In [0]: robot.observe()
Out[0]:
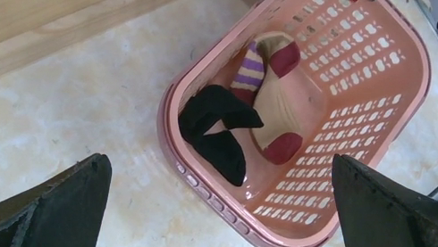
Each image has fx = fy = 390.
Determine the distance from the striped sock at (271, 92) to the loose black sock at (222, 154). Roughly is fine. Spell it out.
eleven centimetres
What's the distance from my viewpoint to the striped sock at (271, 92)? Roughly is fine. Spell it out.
fifty-two centimetres
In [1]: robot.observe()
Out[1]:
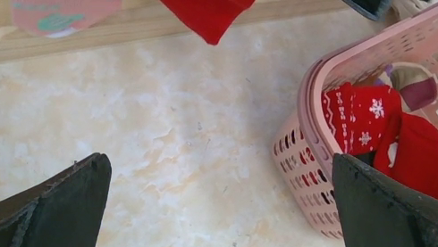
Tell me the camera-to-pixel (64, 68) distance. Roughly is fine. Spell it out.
forty-six centimetres
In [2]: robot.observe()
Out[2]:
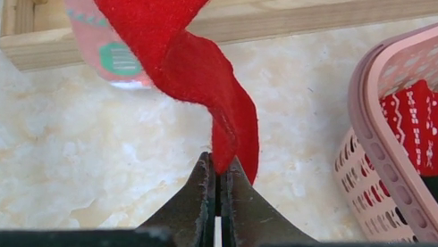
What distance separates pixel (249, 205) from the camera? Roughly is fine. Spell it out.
nine centimetres
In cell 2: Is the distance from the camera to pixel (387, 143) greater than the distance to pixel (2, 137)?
no
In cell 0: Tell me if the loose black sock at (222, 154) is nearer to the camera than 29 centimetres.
no
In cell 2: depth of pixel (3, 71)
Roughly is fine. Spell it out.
forty-six centimetres
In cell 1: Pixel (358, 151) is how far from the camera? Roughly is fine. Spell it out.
forty-four centimetres
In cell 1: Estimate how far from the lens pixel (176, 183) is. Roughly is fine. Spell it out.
forty-five centimetres
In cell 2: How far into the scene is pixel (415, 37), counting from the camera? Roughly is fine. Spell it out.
twenty-eight centimetres
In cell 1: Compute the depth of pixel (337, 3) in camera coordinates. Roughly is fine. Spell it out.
fifty-four centimetres
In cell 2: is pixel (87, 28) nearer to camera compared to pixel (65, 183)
yes
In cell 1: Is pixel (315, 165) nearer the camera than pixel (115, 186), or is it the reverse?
pixel (315, 165)
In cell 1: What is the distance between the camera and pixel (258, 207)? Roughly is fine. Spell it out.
forty-six centimetres
